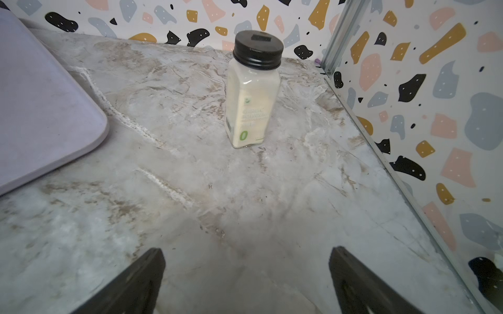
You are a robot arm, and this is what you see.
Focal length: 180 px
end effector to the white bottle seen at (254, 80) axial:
100 millimetres.
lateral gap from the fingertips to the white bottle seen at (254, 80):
Right 4 millimetres.
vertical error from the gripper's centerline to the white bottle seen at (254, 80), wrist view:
Up 75 millimetres.
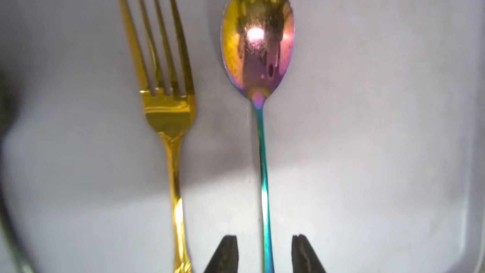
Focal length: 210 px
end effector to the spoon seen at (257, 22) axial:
45 millimetres.
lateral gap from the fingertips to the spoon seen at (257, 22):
Left 5 millimetres.
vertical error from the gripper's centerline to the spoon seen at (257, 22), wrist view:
Up 85 millimetres.
